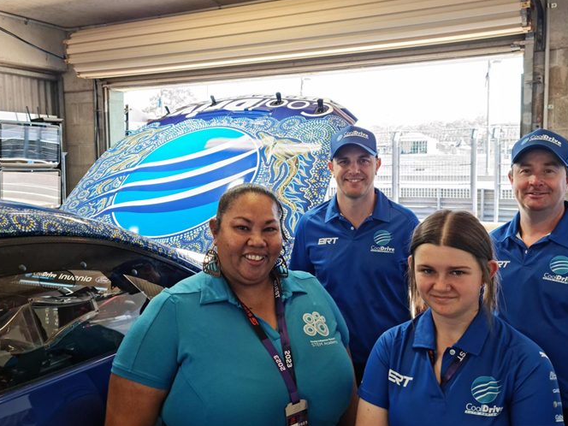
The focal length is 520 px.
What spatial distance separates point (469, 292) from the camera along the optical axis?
124cm

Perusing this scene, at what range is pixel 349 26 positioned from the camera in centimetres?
458

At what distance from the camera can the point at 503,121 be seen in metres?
9.68

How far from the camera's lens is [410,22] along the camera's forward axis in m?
4.31

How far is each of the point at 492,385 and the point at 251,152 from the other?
2707 mm

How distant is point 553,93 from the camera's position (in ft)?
13.4

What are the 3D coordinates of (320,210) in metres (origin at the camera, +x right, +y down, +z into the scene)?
(0.16, -0.01, 2.31)

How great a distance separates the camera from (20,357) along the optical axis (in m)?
1.36

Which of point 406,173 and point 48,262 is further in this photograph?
point 406,173

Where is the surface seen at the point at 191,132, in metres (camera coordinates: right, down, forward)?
(-0.73, -0.64, 4.10)

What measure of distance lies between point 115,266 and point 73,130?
18.6ft

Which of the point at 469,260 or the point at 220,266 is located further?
the point at 220,266

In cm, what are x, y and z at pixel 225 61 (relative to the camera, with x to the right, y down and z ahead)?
(-60, -155, 528)

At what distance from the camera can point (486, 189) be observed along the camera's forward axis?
7843mm

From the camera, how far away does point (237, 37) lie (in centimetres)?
511

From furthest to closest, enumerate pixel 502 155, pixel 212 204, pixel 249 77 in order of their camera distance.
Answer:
pixel 502 155
pixel 249 77
pixel 212 204

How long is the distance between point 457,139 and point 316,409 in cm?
796

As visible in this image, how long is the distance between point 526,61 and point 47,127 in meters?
5.20

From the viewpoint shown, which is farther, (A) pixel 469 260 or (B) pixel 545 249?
(B) pixel 545 249

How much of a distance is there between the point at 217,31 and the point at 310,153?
7.92 feet

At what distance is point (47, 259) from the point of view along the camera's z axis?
1480mm

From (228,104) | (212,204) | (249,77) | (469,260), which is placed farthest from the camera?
(249,77)

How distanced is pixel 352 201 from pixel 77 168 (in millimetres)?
5553
